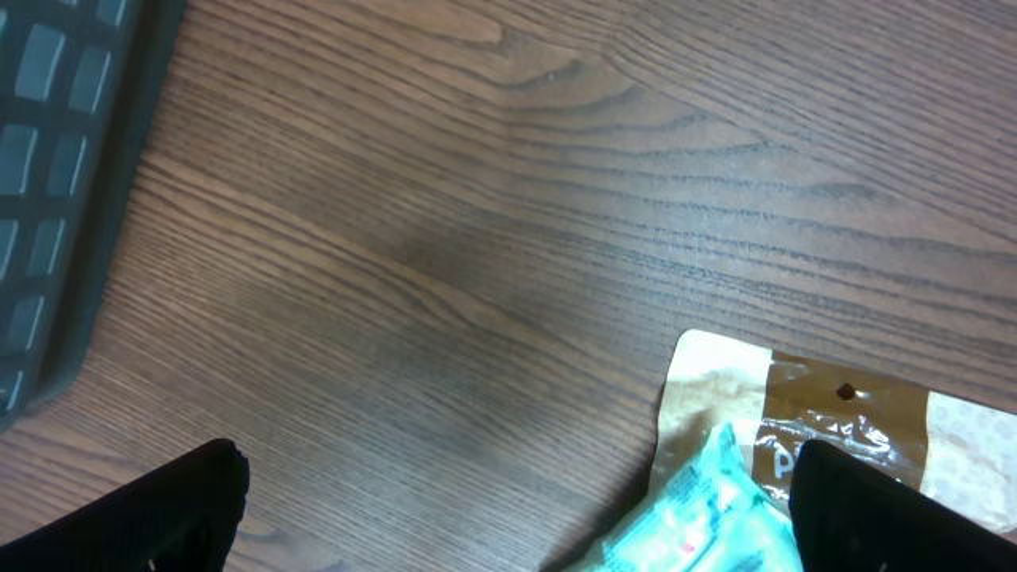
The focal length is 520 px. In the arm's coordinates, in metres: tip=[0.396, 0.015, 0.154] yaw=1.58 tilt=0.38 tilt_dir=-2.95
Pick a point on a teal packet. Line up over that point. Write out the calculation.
Teal packet: at (707, 525)
Where the gripper would land: (530, 329)
Gap right in the image ≈ 0.082 m
Gap up in the image ≈ -0.084 m
Image right, in the arm's axes = (cos(yaw), sin(yaw)) = (cos(1.58), sin(1.58)) = (-0.009, 1.000)
Image up, in the arm's axes = (-sin(yaw), cos(yaw)) = (-1.000, -0.009)
Move = gap right · image right + gap up · image up = 0.082 · (-0.009, 1.000) + (-0.084) · (-1.000, -0.009) = (0.083, 0.083) m
Goal = tip + move = (0.396, 0.015) + (0.083, 0.083) = (0.479, 0.098) m
Distance to move = √(0.083² + 0.083²) = 0.117 m
Already lined up (within 0.02 m)? 0.117 ≥ 0.02, so no
